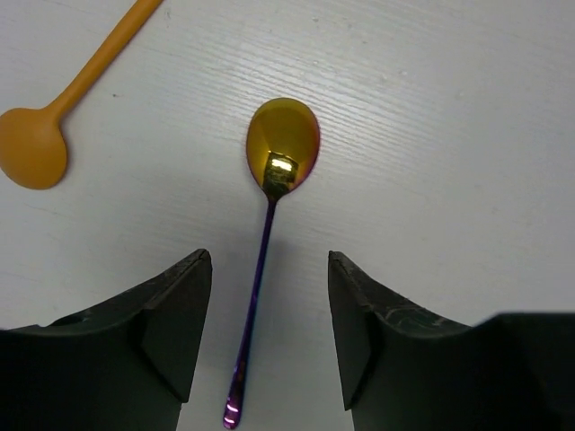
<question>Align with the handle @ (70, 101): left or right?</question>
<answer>left</answer>
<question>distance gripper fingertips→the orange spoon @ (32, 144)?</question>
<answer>0.141m</answer>
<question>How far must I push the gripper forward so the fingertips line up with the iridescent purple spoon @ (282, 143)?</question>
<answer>0.065m</answer>
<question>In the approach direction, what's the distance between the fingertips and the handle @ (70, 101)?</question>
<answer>0.084m</answer>
